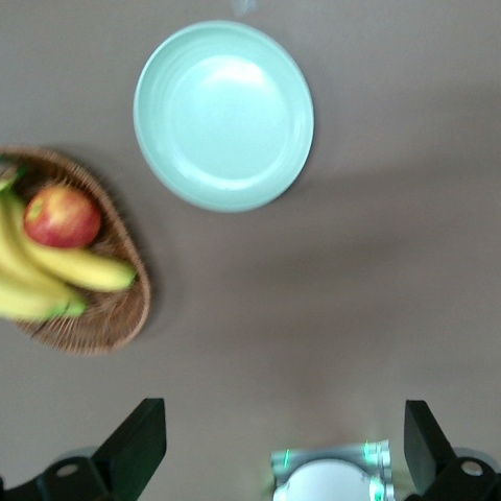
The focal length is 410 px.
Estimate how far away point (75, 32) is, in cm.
43.3
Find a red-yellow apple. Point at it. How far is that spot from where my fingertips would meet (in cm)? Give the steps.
Where the fingertips would meet: at (286, 408), depth ~ 16.4 cm
Red-yellow apple: at (62, 218), depth ~ 43.7 cm
Forward = object depth - fingertip depth = 43.7 - 16.4 = 27.3 cm
Right of the fingertips ~ -26.2 cm
Down from the fingertips ~ -10.2 cm
Straight-line distance = sqrt(forward**2 + right**2 + down**2) = sqrt(27.3**2 + (-26.2)**2 + (-10.2)**2) = 39.2 cm
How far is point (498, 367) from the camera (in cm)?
58.7
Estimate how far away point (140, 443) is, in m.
0.128
